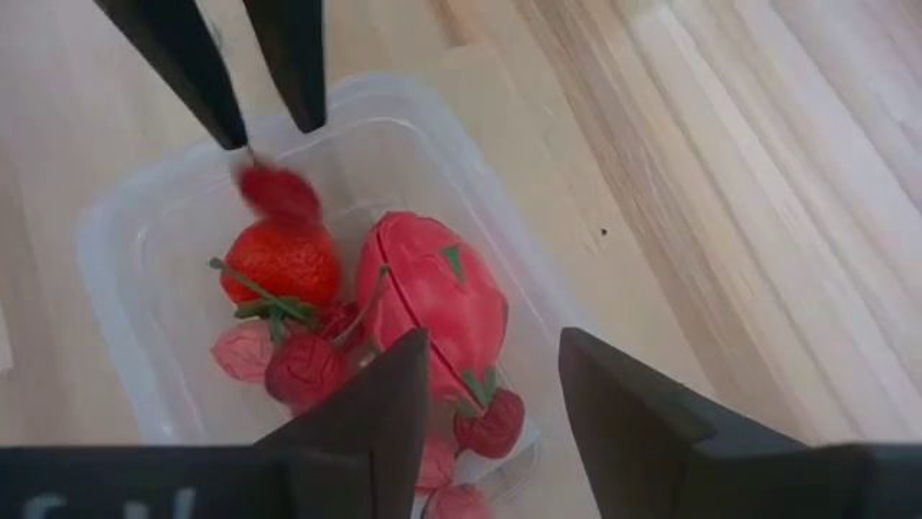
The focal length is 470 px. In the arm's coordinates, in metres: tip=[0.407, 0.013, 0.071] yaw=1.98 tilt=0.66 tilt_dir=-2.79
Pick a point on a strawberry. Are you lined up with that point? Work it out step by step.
Strawberry: pixel (487, 433)
Where the gripper would land if it went straight down: (485, 359)
Gap right in the image ≈ 0.002 m
Gap up in the image ≈ -0.023 m
Image right, in the arm's axes = (cos(yaw), sin(yaw)) = (cos(1.98), sin(1.98)) = (-0.398, 0.917)
Image up, in the arm's axes = (-sin(yaw), cos(yaw)) = (-0.917, -0.398)
Move = gap right · image right + gap up · image up = 0.002 · (-0.398, 0.917) + (-0.023) · (-0.917, -0.398) = (0.020, 0.011) m
New position = tip + move = (0.407, 0.013) + (0.020, 0.011) = (0.427, 0.024) m
Length of the move = √(0.020² + 0.011²) = 0.023 m
Lined up (within 0.02 m)? 0.023 ≥ 0.02, so no
